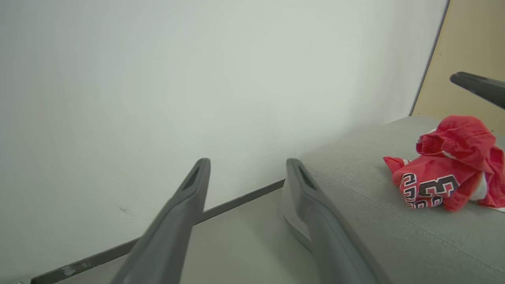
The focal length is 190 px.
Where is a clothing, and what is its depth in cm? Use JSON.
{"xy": [458, 164], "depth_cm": 36.5}
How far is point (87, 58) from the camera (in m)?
0.453
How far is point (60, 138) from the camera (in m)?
0.475
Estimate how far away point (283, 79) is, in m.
0.814
